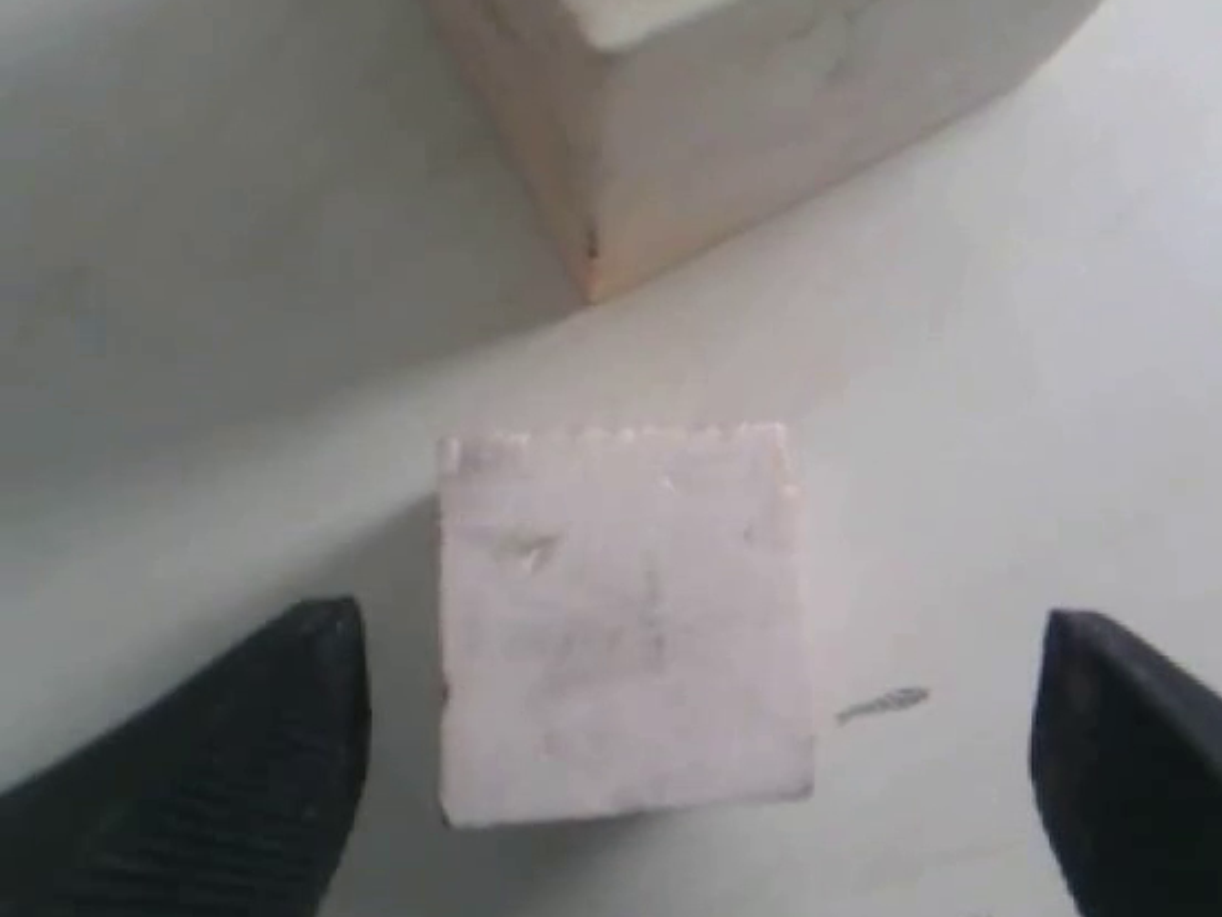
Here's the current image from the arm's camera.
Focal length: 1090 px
Prompt: check: width of the small cube located at x=627, y=652 < 0.67 inches? True or false?
Response: False

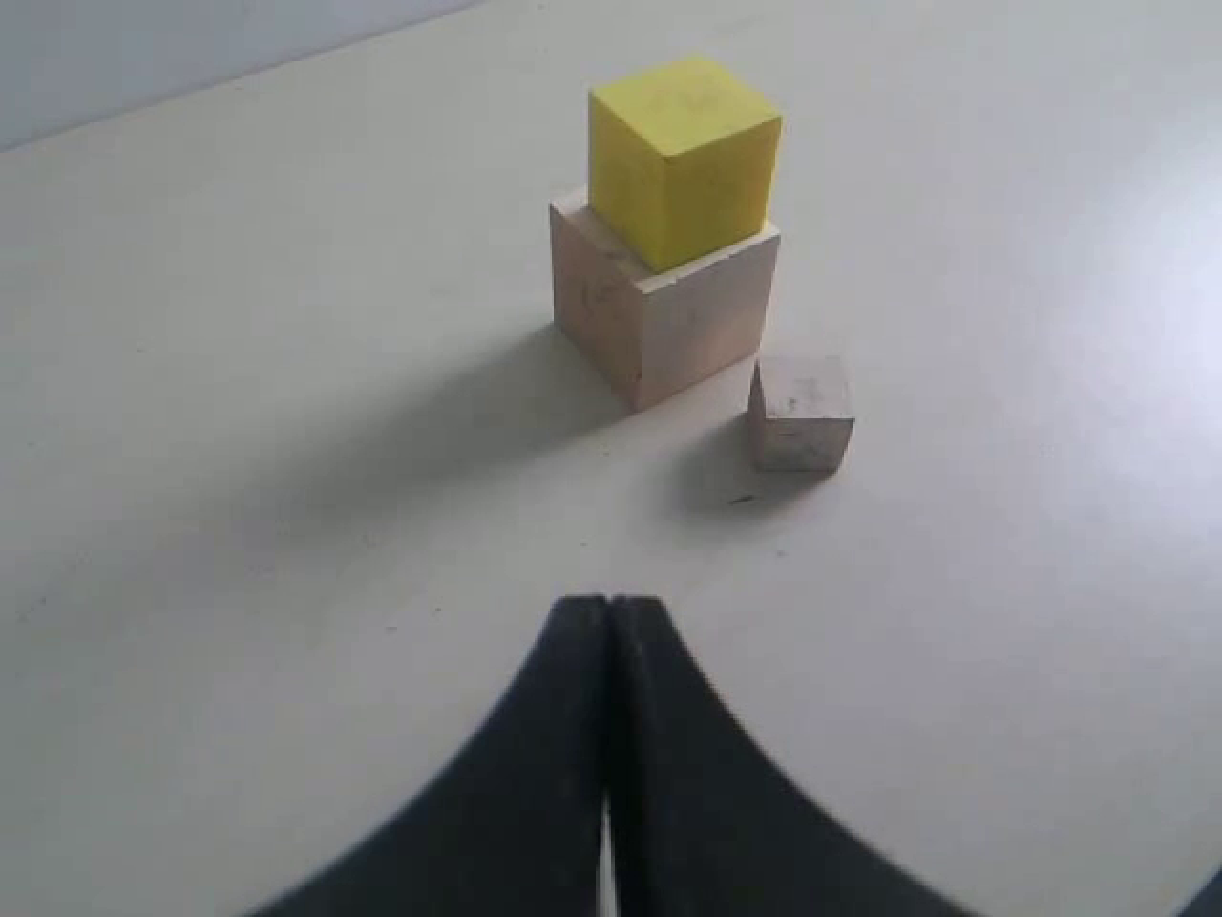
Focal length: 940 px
Prompt: check: width of the smaller greyish cube located at x=799, y=411 < 4 inches? True or false?
Response: True

